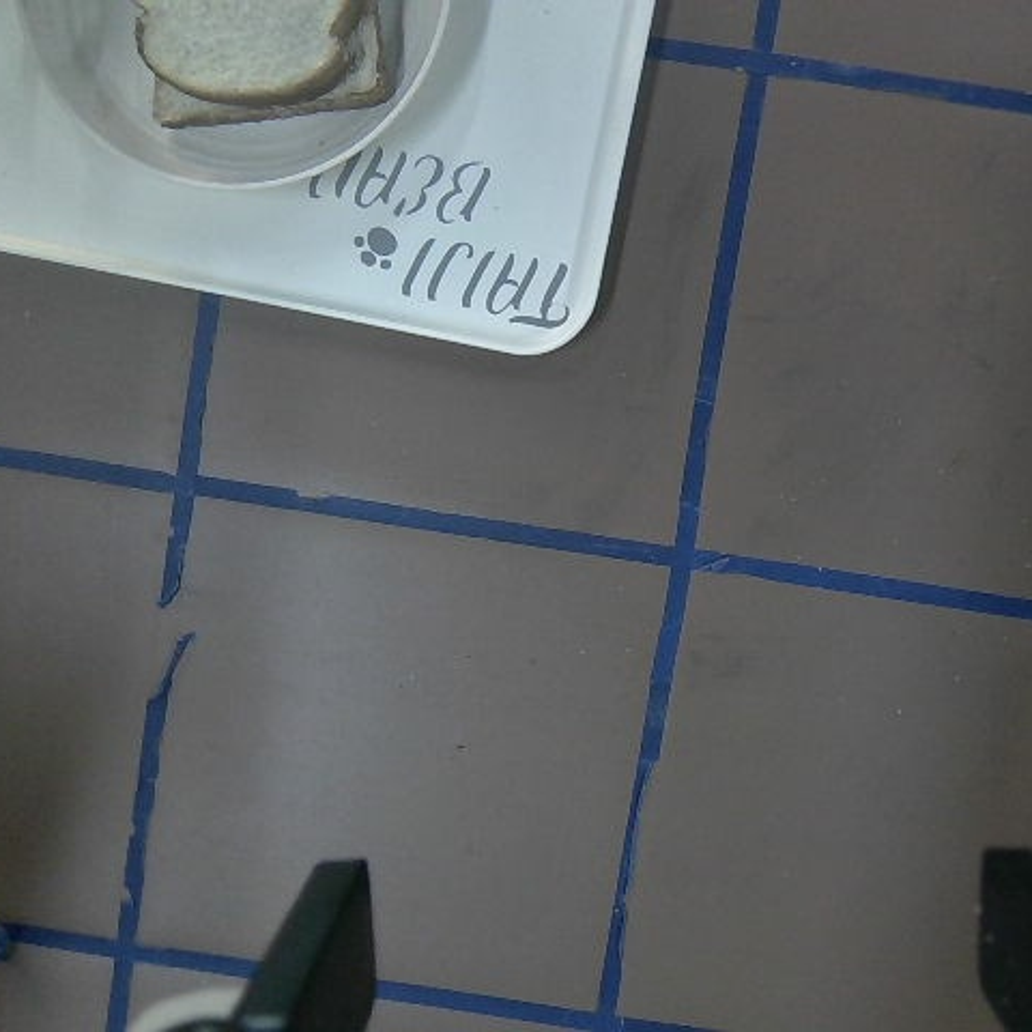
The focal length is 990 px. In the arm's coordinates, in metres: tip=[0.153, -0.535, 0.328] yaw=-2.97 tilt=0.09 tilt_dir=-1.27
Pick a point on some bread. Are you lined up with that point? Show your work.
Bread: at (226, 52)
Where the gripper would land: (631, 632)
Gap right in the picture: about -0.175 m
Gap up in the picture: about 0.267 m
Picture right, in the arm's axes = (cos(yaw), sin(yaw)) = (cos(-2.97), sin(-2.97)) = (-0.985, -0.171)
Picture up, in the arm's axes = (-sin(yaw), cos(yaw)) = (0.171, -0.985)
Move = gap right * picture right + gap up * picture up = -0.175 * (-0.985, -0.171) + 0.267 * (0.171, -0.985) = (0.218, -0.233) m
New position = tip + move = (0.153, -0.535) + (0.218, -0.233) = (0.371, -0.768) m
Length of the move = sqrt(0.218^2 + (-0.233)^2) = 0.319 m
Lined up (within 0.02 m)? 0.319 >= 0.02, so no
